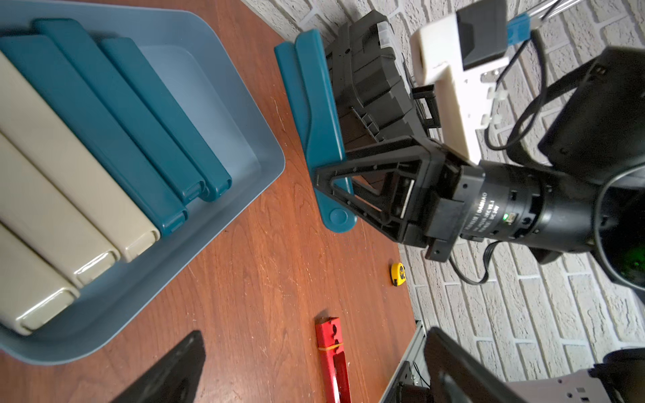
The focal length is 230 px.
What distance is pixel (400, 21) from the camera at? A rough figure will do. Tell me briefly.
546 mm, roughly.

Tell me how far into the scene pixel (108, 15) sits, measured from the camera. A rough figure will do. Tell me briefly.
Estimated at 179 mm.

Is pixel (326, 192) less than 100 mm away from where the picture was taken? (Y/N)
N

I need to know which is nearer the camera, pixel (287, 355) or pixel (552, 279). Answer in a sentence.
Pretty sure it's pixel (287, 355).

For the log: distance between pixel (552, 279) and pixel (445, 148)? A rough figure will do. Tell me briefly.
Roughly 696 mm.

Could you estimate how far pixel (445, 148) is from the camera? A rough figure will do. Tell me briefly.
Around 163 mm.

